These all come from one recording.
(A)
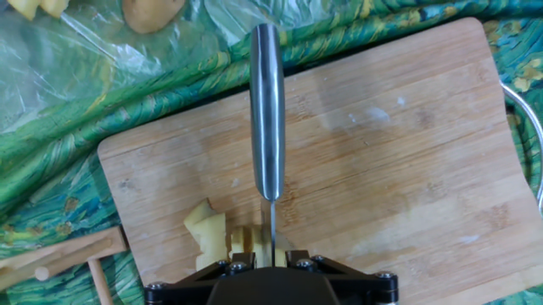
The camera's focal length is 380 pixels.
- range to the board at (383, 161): 28.2 cm.
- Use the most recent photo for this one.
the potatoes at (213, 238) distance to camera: 24.6 cm.
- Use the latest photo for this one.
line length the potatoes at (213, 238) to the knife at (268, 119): 15.5 cm.
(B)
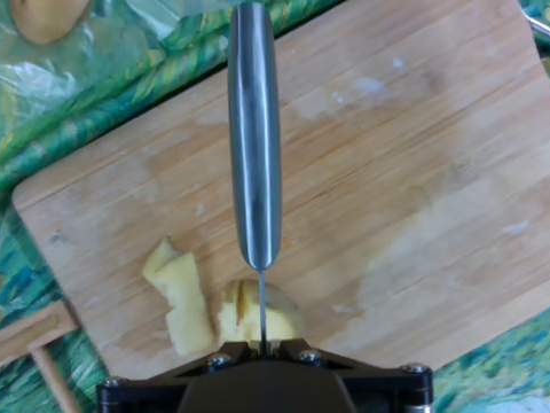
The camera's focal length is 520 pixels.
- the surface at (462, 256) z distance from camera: 33.2 cm.
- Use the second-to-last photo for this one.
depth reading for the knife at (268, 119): 14.0 cm.
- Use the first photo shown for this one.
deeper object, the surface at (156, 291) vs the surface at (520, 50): The surface at (520, 50).
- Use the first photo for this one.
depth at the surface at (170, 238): 25.2 cm.
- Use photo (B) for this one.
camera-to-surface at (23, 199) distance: 32.0 cm.
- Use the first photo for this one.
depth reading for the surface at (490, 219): 29.6 cm.
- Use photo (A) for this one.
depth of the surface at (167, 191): 25.2 cm.
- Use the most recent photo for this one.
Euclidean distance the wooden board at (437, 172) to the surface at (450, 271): 6.4 cm.
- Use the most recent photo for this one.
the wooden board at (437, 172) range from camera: 32.8 cm.
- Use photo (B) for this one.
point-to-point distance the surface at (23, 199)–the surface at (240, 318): 15.3 cm.
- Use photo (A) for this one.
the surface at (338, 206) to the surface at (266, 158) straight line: 14.5 cm.
